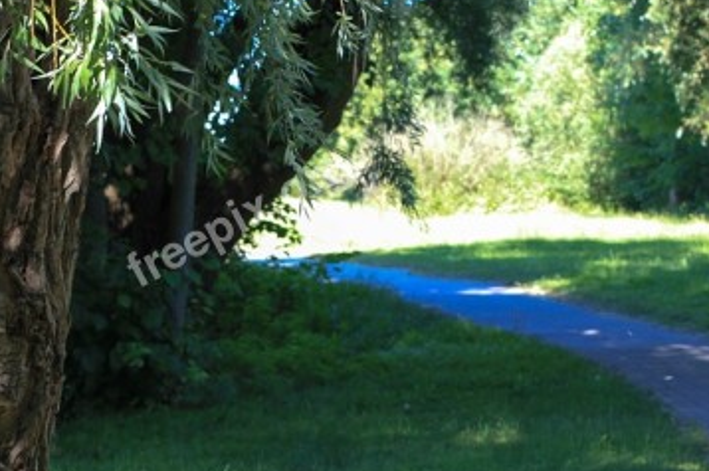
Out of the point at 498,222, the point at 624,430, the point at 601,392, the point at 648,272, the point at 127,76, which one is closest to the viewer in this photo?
the point at 127,76

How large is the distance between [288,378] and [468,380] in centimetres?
184

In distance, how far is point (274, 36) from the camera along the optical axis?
512cm

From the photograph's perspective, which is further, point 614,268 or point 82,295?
point 614,268

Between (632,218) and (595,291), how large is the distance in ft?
76.1

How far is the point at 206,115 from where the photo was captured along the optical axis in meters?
5.34

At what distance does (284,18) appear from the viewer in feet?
17.1

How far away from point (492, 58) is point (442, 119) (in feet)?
98.8

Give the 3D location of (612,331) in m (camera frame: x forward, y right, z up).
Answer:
(21.23, 3.09, -1.15)

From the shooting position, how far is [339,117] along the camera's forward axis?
1585cm

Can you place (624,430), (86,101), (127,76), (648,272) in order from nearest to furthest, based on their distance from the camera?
(127,76) < (86,101) < (624,430) < (648,272)

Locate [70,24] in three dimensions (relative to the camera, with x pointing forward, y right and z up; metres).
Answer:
(4.10, -0.66, 0.49)

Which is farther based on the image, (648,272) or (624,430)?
(648,272)

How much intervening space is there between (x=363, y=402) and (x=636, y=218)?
34.1 metres

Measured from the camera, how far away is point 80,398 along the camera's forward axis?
49.8 feet

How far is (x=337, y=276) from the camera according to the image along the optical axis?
94.7 ft

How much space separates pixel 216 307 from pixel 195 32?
12.2 meters

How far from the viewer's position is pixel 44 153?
480 centimetres

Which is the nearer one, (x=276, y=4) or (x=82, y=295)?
(x=276, y=4)

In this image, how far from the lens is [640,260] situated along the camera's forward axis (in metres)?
30.7

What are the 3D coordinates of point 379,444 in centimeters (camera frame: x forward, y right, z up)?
(1308, 18, -155)

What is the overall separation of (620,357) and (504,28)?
148 inches

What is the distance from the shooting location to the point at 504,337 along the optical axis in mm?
20313
